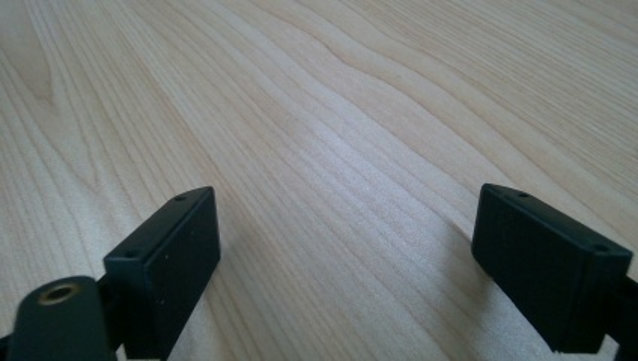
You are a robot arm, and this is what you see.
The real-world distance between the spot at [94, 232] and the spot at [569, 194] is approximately 6.2 in.
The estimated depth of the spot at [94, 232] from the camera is 4.1 in.
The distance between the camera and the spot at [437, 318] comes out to 3.6 in.
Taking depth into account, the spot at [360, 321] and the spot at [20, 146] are 5.3 in apart.
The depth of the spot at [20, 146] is 4.7 in.
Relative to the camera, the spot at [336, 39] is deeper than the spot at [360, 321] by 2.3 in.
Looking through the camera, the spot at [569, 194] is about 4.4 in away.
